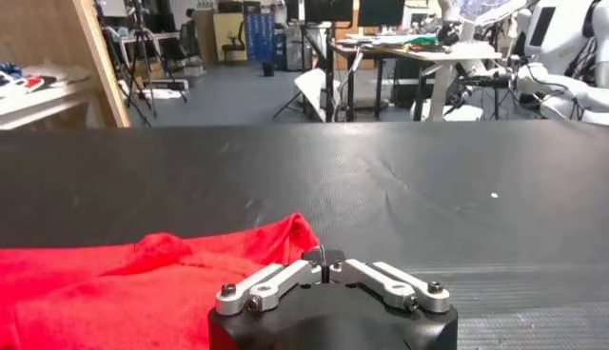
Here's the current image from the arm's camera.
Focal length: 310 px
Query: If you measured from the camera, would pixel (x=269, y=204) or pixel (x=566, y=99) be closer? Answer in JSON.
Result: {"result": "pixel (x=269, y=204)"}
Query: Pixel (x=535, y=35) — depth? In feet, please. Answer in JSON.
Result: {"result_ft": 4.7}
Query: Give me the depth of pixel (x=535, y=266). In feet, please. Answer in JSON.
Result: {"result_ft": 0.7}
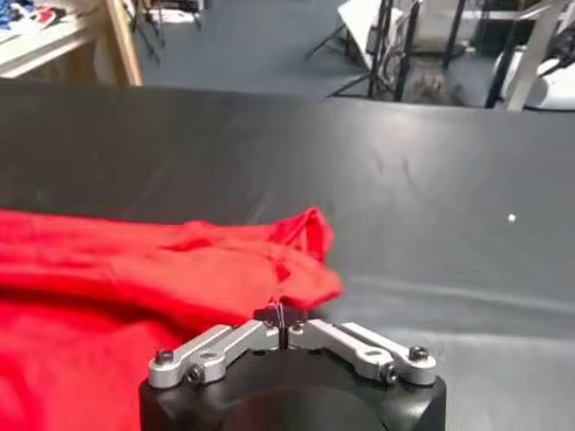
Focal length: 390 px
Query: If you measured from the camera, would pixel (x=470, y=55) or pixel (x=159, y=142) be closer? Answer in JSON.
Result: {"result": "pixel (x=159, y=142)"}
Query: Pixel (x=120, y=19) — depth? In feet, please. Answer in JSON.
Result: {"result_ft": 3.3}
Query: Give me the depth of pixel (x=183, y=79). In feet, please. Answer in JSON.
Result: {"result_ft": 9.6}
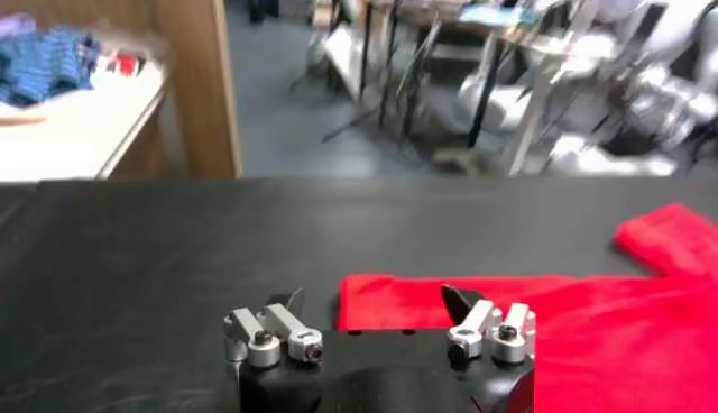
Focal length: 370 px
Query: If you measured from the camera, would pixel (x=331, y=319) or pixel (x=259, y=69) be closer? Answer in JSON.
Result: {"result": "pixel (x=331, y=319)"}
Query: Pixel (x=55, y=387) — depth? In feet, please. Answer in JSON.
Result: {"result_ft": 0.7}
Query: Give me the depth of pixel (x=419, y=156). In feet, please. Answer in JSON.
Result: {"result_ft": 7.5}
